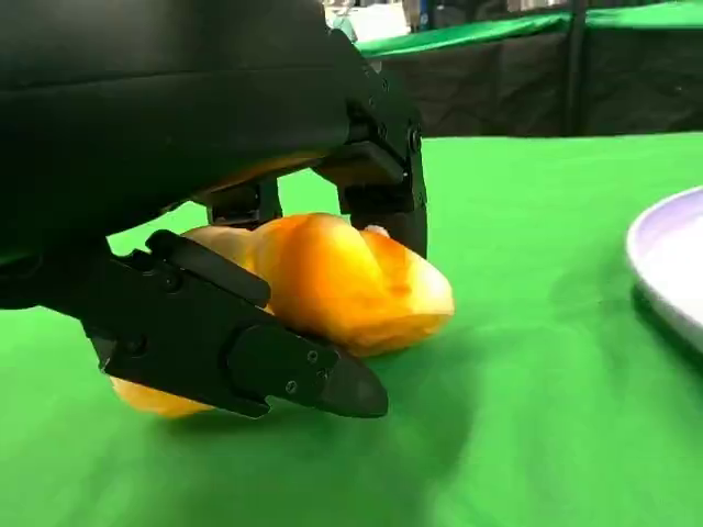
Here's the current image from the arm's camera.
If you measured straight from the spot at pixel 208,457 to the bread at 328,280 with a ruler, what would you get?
3 inches
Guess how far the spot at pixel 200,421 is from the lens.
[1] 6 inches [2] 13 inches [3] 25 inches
1
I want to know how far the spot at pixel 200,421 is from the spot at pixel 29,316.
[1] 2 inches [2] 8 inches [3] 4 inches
2
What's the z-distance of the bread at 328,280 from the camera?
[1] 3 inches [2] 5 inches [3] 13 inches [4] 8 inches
2
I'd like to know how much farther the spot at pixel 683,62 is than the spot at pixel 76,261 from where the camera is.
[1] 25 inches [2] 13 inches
1
